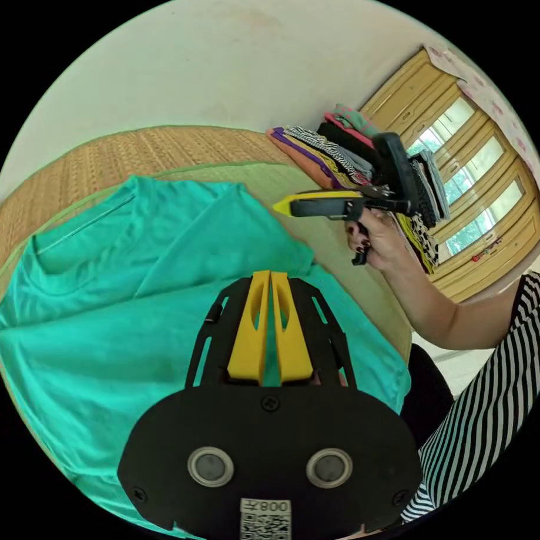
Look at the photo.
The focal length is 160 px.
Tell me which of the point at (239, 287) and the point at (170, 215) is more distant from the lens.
The point at (170, 215)
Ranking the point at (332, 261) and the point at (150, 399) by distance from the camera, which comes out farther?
The point at (332, 261)
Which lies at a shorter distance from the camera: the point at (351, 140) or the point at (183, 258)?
The point at (183, 258)
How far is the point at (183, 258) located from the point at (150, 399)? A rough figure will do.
17 cm
